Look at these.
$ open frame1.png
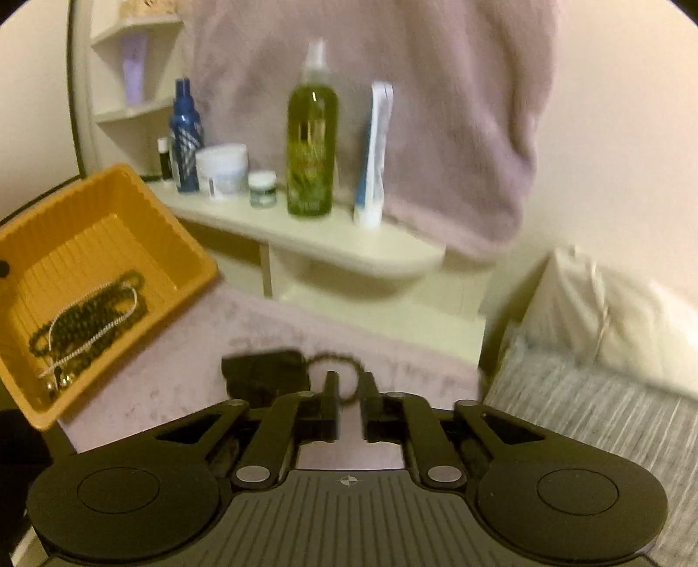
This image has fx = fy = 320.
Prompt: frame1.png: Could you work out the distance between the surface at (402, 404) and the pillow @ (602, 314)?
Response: 9.2 inches

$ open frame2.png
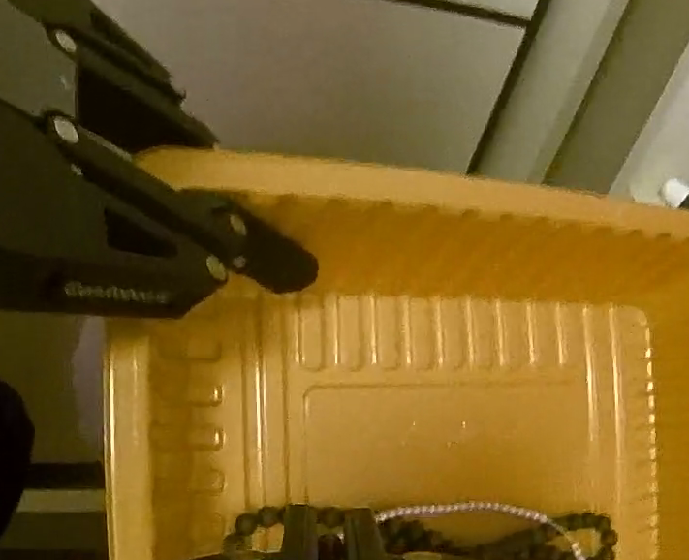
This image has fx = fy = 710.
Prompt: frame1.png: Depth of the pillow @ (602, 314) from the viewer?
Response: 8.4 inches

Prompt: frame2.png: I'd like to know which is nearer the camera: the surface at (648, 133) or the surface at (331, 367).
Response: the surface at (331, 367)

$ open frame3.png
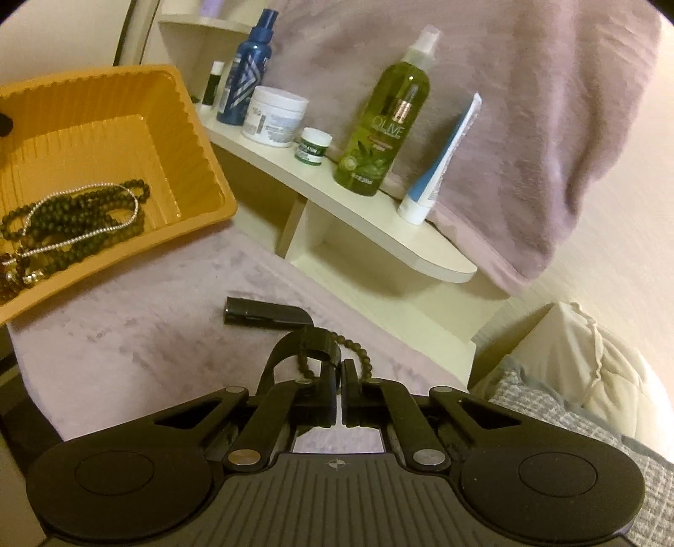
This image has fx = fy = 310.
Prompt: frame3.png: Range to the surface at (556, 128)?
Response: 7.9 inches

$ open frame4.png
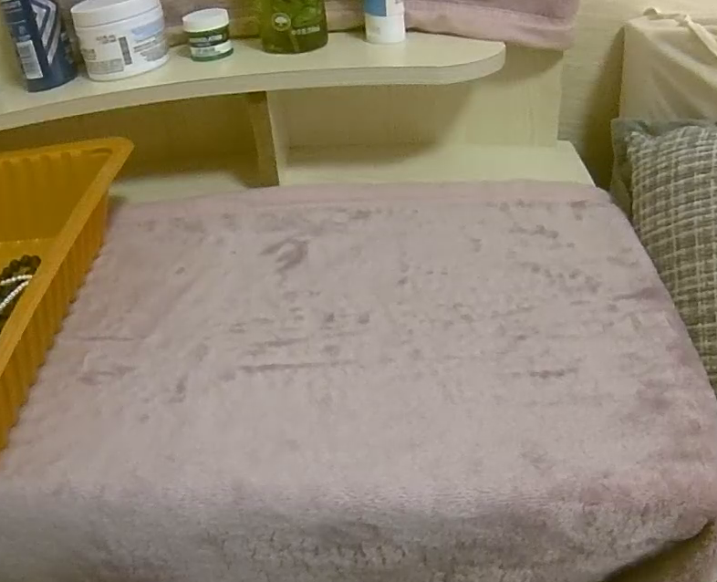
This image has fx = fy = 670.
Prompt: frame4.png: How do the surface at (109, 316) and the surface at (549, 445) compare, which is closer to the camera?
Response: the surface at (549, 445)

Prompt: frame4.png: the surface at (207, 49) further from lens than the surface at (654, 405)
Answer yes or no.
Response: yes

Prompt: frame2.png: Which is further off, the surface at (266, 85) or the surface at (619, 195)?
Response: the surface at (266, 85)

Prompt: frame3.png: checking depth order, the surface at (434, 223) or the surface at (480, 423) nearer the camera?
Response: the surface at (480, 423)

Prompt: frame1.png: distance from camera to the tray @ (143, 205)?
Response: 12.9 inches

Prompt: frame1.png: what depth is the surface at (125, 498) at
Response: 1.6 inches

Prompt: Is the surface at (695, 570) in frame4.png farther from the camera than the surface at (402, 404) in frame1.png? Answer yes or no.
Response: yes

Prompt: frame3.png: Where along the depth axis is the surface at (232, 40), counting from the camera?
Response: 12.6 inches

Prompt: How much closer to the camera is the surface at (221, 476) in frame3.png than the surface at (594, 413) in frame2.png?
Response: 9.7 inches

